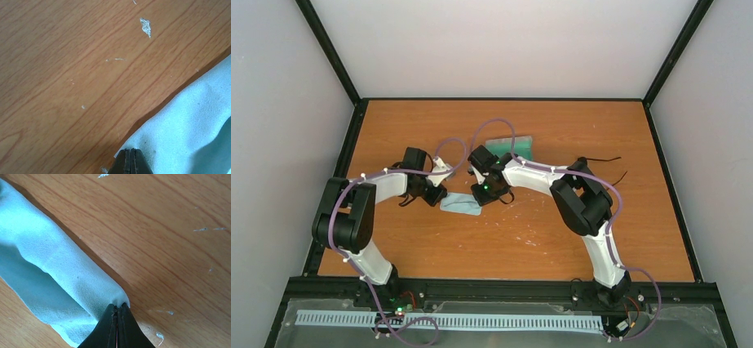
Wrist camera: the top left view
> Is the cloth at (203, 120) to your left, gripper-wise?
No.
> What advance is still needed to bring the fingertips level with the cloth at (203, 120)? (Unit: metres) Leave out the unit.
0.014
